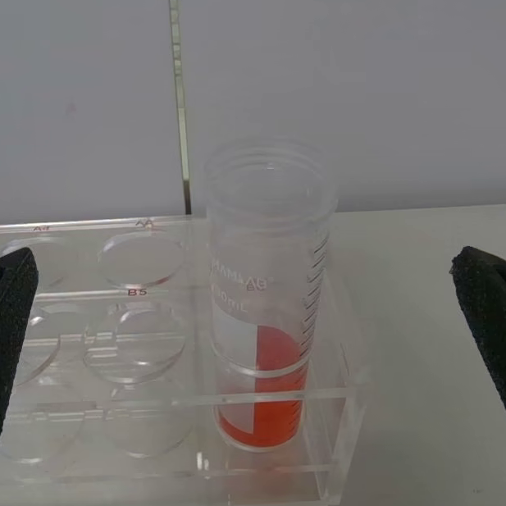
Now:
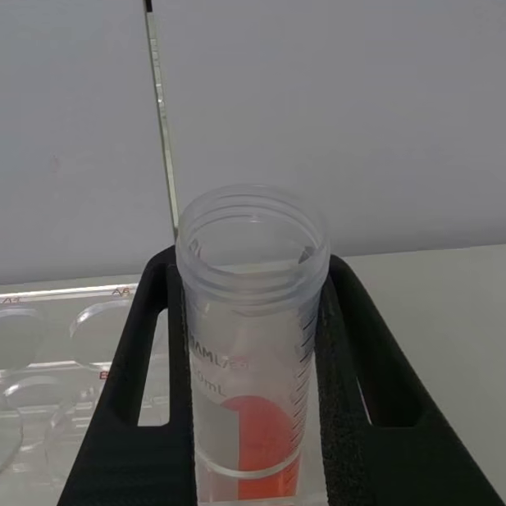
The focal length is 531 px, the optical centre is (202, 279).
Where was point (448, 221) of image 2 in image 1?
[442, 183]
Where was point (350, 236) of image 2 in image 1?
[349, 194]
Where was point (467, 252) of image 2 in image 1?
[458, 212]
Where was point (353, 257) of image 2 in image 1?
[352, 214]
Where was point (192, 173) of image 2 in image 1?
[202, 126]
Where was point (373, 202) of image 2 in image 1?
[373, 161]
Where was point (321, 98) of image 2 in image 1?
[329, 57]
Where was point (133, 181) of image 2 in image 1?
[146, 132]
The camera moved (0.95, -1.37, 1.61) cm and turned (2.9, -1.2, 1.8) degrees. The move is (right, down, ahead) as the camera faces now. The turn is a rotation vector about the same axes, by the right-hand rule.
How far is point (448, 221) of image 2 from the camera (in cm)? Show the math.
In image 1: (442, 183)
Lens distortion: small
Without the rotation = (442, 183) rotated by (-2.9, 1.2, -1.8) degrees = (451, 202)
Disparity in y = 202 - 221 = -19 px
Pixels from centre = 202 - 279 = -77 px
Depth = (focal length * move down - pixels from centre * move ahead) / disparity = (531 * (-1.37) - (-77) * 1.61) / (-19) = (-727.47 - (-123.97)) / (-19) = -603.5 / (-19) = 31.8 cm
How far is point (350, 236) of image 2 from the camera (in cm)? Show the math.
In image 1: (349, 194)
Lens distortion: small
Without the rotation = (349, 194) rotated by (-2.9, 1.2, -1.8) degrees = (358, 216)
Disparity in y = 216 - 236 = -20 px
Pixels from centre = 216 - 279 = -63 px
Depth = (focal length * move down - pixels from centre * move ahead) / disparity = (531 * (-1.37) - (-63) * 1.61) / (-20) = (-727.47 - (-101.43)) / (-20) = -626.04 / (-20) = 31.3 cm
